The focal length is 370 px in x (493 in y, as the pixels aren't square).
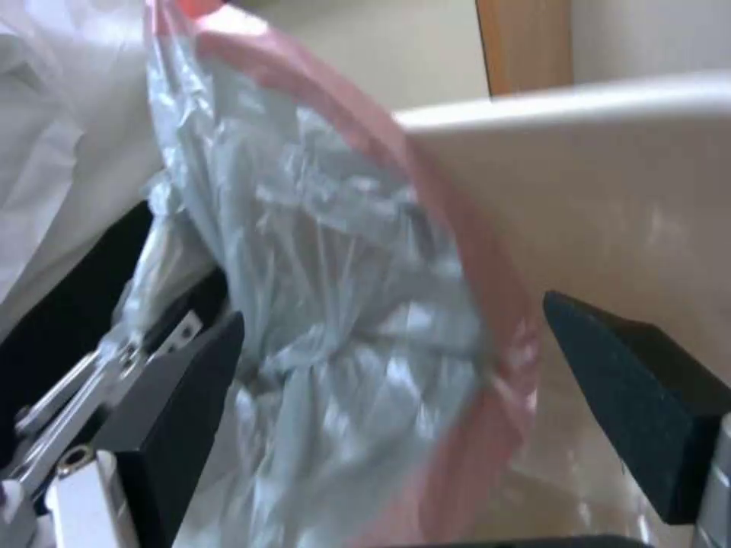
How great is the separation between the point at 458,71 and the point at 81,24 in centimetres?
43.4

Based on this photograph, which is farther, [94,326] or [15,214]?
[94,326]

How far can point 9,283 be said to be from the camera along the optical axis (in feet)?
1.125

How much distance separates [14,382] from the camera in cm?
36.7

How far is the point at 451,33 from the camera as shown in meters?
0.285

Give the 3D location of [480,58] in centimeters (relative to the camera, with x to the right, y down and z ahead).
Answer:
(9.0, -12.5, 28.7)

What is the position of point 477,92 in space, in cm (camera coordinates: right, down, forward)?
(9.3, -11.1, 30.4)

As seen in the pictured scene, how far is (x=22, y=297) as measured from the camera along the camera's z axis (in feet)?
1.183

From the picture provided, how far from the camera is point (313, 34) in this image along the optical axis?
340mm

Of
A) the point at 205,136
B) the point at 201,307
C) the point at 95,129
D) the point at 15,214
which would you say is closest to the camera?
the point at 205,136

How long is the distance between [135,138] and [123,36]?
0.094 meters

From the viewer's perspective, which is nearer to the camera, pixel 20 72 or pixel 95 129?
pixel 20 72

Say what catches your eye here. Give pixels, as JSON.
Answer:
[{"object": "bag", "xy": [334, 320]}]

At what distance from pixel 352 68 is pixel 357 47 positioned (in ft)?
0.059

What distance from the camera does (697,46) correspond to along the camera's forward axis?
0.487 metres

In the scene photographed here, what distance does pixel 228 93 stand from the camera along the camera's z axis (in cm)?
14.8

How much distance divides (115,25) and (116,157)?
12.7 centimetres

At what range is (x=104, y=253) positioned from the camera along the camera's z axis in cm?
43.3
